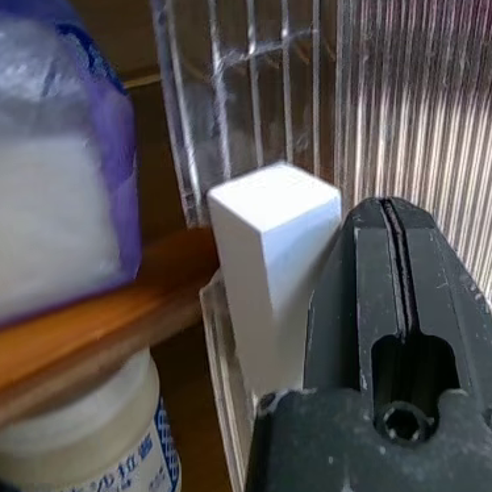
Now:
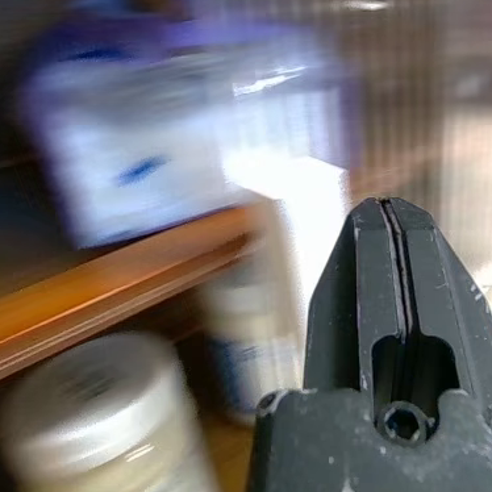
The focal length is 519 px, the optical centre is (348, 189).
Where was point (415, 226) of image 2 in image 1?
on the gripper
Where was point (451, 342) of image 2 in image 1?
on the gripper
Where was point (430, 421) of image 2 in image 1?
on the gripper
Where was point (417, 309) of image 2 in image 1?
on the gripper
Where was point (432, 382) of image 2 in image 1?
on the gripper
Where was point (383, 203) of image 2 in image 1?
on the gripper
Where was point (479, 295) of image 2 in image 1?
on the gripper
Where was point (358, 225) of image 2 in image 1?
on the gripper
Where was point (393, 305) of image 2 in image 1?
on the gripper
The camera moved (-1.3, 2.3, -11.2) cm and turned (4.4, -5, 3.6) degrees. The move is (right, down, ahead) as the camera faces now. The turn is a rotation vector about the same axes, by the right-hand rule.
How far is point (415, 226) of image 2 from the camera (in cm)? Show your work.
Match in image 1: it moves with the camera, so can't triangulate
Depth by eye ~ 9.0 cm
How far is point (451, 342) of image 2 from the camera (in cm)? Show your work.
Match in image 1: it moves with the camera, so can't triangulate
Depth by eye ~ 6.8 cm
